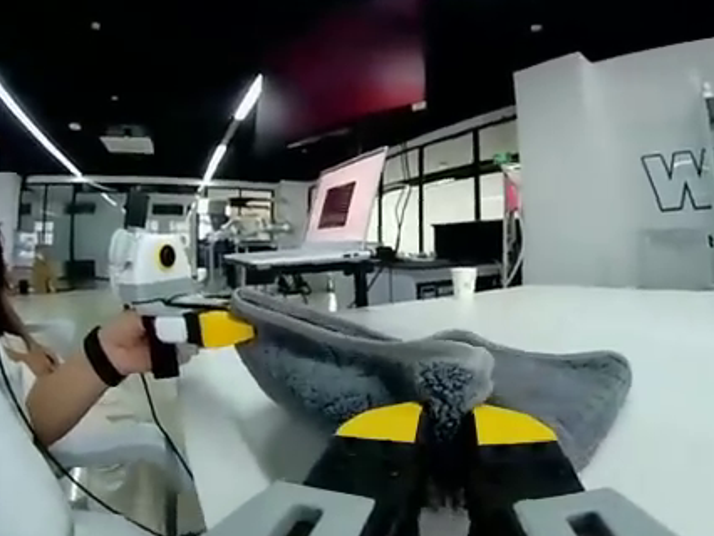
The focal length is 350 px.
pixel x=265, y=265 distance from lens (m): 0.7
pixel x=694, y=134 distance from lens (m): 1.6
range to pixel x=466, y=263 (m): 2.9
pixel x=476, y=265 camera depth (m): 2.8
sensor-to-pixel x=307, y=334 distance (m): 0.2
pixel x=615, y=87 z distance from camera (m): 2.1
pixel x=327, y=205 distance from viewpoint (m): 1.0
